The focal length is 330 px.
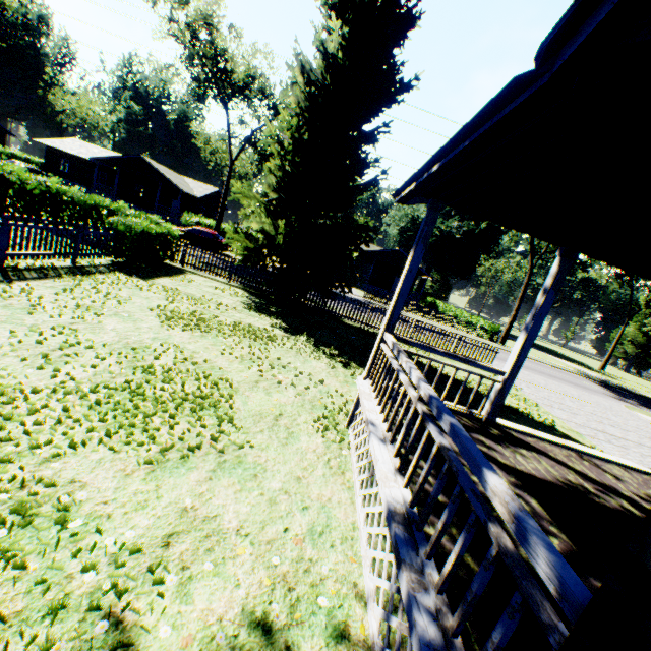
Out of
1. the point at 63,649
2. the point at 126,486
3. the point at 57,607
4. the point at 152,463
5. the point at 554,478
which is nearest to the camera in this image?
the point at 63,649

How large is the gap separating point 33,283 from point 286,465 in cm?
819

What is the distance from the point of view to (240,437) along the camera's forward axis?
16.5ft

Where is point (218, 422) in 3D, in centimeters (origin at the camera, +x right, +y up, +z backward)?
(-168, -152, -509)

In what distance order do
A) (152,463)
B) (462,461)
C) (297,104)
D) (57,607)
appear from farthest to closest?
(297,104) > (462,461) > (152,463) > (57,607)

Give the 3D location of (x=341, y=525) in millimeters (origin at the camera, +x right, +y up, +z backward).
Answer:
(195, -2471, -4023)

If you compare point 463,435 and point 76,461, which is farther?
point 76,461

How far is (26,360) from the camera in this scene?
508cm

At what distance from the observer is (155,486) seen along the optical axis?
12.0ft

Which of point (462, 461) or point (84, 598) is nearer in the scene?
point (84, 598)

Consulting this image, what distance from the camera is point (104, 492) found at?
339 centimetres

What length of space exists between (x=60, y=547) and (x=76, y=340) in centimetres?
452

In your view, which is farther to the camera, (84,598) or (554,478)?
(554,478)

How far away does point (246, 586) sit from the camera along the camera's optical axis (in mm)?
2979

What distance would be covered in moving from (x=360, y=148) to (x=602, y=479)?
15.0 meters

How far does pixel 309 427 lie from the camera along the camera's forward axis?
596 centimetres

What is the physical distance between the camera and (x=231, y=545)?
3.30 meters

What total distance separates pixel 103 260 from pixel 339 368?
33.7 ft

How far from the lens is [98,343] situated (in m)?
6.36

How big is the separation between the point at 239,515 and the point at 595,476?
19.5ft

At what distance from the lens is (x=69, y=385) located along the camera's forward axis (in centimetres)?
487

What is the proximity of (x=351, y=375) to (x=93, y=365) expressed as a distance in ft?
20.1

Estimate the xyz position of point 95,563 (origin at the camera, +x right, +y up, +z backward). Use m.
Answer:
(-1.89, -1.95, -2.67)
